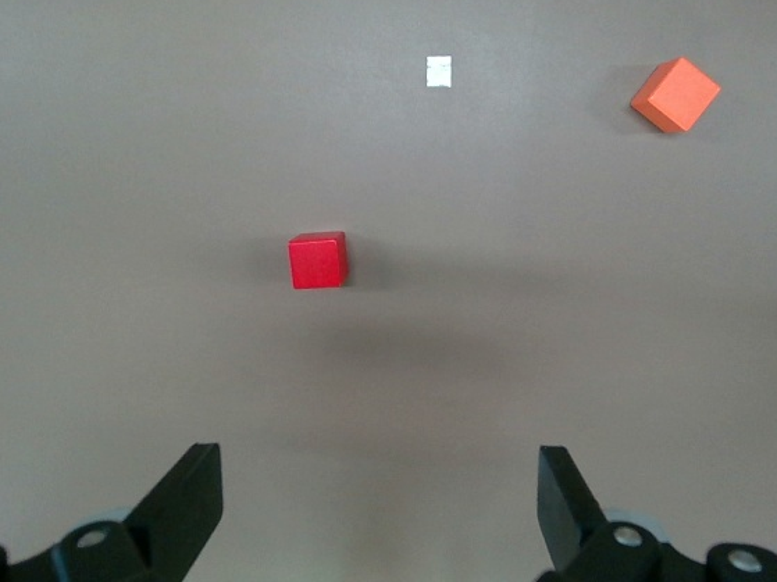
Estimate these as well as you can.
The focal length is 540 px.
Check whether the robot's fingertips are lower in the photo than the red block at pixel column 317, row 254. yes
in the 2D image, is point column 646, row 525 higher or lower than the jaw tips lower
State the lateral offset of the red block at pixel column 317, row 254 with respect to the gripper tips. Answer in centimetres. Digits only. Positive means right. -8.8
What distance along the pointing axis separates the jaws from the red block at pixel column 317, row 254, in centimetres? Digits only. 37.5
